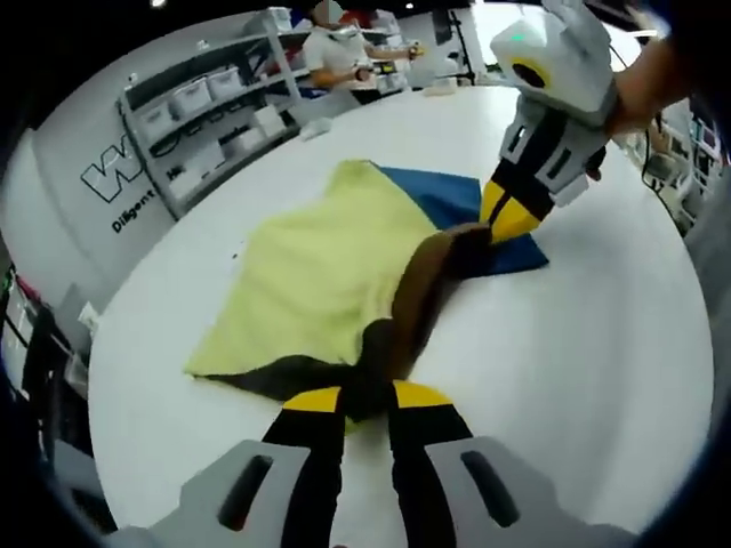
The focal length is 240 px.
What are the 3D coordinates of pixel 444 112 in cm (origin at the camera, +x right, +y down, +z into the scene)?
(23.1, -49.9, 60.6)

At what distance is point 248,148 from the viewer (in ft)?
5.821

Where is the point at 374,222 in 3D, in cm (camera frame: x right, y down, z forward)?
(0.4, -5.1, 23.4)

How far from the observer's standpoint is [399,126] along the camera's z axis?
0.564 m

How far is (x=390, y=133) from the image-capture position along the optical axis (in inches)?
20.60

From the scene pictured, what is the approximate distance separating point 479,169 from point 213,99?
216.8cm

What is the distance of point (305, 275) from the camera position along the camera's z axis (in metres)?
0.202

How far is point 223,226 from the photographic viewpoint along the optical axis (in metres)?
0.397

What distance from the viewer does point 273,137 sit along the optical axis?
1853 millimetres

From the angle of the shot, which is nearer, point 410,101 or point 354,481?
point 354,481

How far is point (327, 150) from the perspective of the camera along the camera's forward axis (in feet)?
1.818

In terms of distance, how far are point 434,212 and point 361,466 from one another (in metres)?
0.207

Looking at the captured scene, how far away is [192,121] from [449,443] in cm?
280.8

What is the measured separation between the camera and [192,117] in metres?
1.145

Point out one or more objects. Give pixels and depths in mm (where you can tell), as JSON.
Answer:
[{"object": "garment", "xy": [331, 268], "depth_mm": 201}, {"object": "white table", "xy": [594, 343]}]

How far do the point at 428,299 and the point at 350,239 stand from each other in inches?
4.14

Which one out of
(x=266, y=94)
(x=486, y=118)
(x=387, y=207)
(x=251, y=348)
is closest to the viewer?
(x=251, y=348)

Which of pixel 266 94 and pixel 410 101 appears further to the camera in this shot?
pixel 266 94
